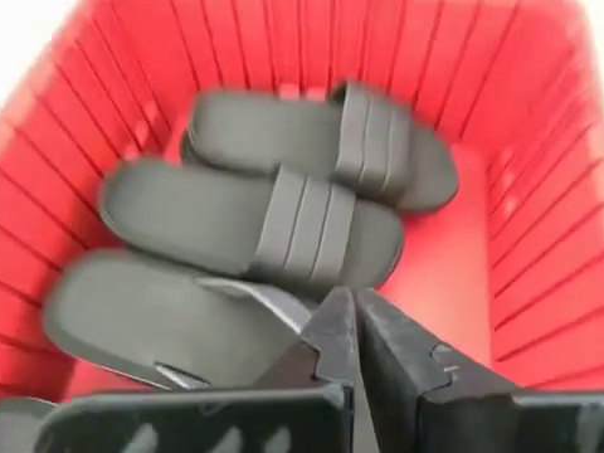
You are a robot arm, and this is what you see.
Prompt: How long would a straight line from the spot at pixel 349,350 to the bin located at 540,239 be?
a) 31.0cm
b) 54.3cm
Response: a

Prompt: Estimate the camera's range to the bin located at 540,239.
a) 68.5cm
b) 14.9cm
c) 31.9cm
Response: c

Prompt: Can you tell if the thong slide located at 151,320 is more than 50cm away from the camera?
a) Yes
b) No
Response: b

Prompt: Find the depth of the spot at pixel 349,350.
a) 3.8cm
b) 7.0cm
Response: b

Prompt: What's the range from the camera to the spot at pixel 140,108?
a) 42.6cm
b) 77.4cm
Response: a

